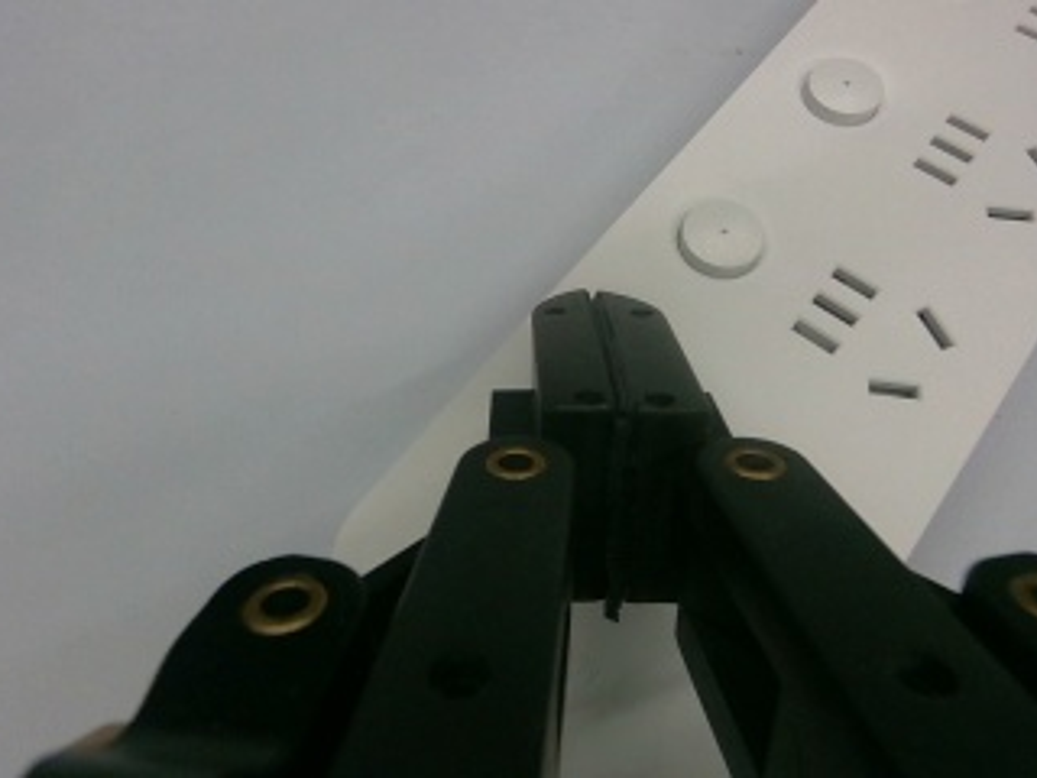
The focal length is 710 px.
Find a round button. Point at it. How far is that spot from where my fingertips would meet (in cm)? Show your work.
Where the fingertips would meet: at (604, 401), depth ≈ 11.2 cm
Round button: at (721, 238), depth ≈ 12.5 cm
Forward = object depth − fingertip depth = 12.5 − 11.2 = 1.3 cm
Right of the fingertips ≈ 2.2 cm
Down from the fingertips ≈ -2.9 cm
Total distance = √(forward² + right² + down²) = √(1.3² + 2.2² + (-2.9)²) = 3.9 cm
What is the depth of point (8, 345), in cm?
16.0
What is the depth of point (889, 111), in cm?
13.7
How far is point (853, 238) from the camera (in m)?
0.125
